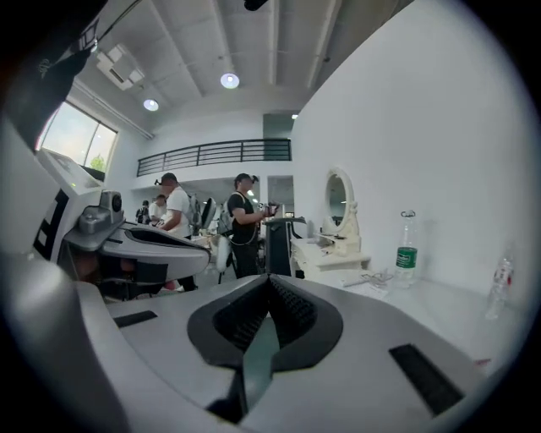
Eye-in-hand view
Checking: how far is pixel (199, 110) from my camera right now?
From the lens, pixel (199, 110) is about 3025 millimeters away.
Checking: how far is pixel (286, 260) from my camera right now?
From the lens, pixel (286, 260) is about 1631 millimeters away.
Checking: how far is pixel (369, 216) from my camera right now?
From the lens, pixel (369, 216) is about 821 millimeters away.
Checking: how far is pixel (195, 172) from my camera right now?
From the lens, pixel (195, 172) is about 3218 millimeters away.
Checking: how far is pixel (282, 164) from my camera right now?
From the lens, pixel (282, 164) is about 3335 millimeters away.
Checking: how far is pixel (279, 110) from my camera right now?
From the lens, pixel (279, 110) is about 3224 millimeters away.
